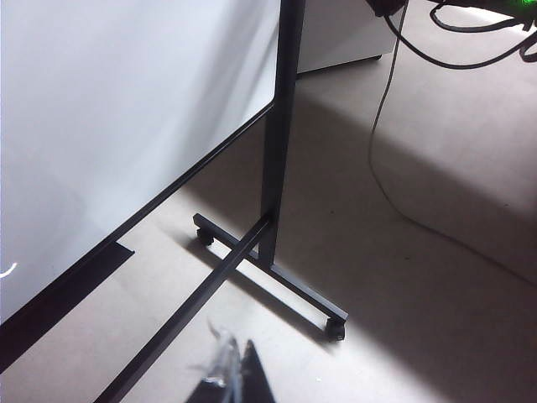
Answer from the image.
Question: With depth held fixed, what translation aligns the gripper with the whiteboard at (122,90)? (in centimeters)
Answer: 12.7 cm to the left, 0.4 cm up

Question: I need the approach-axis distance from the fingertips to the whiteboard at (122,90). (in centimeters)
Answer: 27.2 cm

